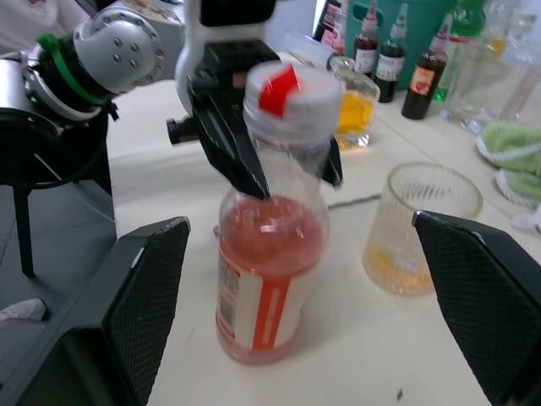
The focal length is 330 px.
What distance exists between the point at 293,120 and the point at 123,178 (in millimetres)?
320

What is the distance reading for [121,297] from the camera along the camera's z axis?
61 mm

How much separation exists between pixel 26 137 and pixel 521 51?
562mm

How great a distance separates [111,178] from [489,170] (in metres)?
0.467

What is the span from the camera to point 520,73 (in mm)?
431

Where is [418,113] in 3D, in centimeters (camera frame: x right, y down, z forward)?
(22.9, -13.4, 50.9)

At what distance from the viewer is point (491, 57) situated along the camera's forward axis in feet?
1.450

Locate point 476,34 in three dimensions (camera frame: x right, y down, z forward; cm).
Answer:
(31.5, -25.4, 49.8)

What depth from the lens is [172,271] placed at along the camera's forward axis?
0.280 ft

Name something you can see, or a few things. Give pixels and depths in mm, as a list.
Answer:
- little yellow liquid [397, 258]: 259 mm

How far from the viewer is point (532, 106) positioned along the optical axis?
1.513 feet

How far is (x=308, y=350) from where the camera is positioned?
24.5cm

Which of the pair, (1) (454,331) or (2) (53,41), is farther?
(2) (53,41)

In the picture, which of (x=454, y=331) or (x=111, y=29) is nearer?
(x=454, y=331)

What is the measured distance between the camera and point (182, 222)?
0.096 m

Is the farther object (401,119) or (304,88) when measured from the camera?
(401,119)

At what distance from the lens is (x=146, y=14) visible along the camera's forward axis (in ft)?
0.737

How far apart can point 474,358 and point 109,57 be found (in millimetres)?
266
